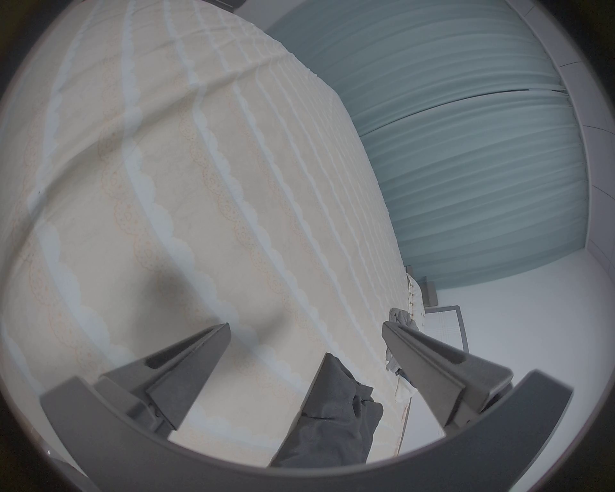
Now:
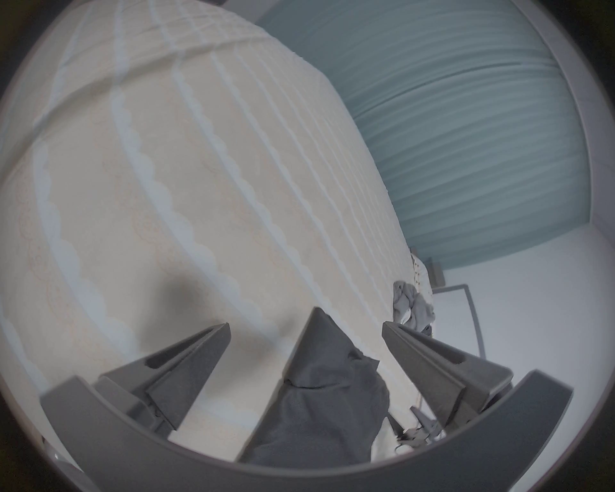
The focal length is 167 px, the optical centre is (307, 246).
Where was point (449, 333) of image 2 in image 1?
hidden
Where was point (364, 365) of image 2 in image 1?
[361, 393]
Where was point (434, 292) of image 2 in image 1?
[427, 312]
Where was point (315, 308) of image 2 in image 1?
[326, 354]
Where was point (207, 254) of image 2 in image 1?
[249, 331]
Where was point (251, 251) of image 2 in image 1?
[281, 319]
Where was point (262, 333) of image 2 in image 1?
[289, 382]
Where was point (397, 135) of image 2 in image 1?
[402, 157]
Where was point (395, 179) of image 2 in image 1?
[396, 200]
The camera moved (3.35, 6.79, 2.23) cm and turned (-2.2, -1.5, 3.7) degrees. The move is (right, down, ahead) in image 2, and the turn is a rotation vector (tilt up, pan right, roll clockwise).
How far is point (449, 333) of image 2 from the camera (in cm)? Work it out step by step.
Match in image 1: hidden, so can't triangulate
Estimated depth ≈ 90.4 cm
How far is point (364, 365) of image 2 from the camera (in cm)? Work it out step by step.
Match in image 1: (361, 393)
Lens distortion: too large to triangulate
Estimated depth ≈ 22.4 cm
